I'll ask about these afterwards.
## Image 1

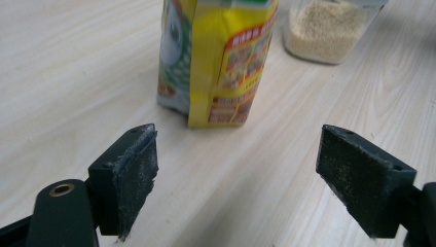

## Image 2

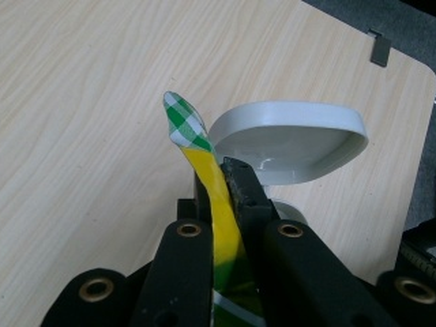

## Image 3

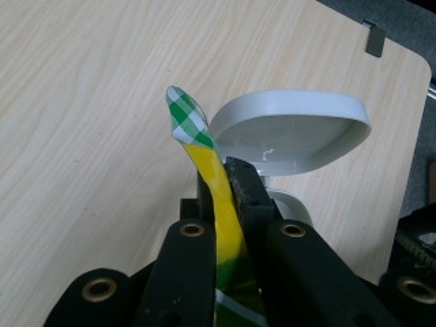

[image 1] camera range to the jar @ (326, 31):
215 mm
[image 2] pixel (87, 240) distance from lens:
252 mm
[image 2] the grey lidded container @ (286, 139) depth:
151 mm
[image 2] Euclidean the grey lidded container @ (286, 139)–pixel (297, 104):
31 mm
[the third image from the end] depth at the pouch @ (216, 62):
110 mm
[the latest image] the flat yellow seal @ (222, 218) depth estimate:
85 mm
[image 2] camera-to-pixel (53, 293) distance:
234 mm
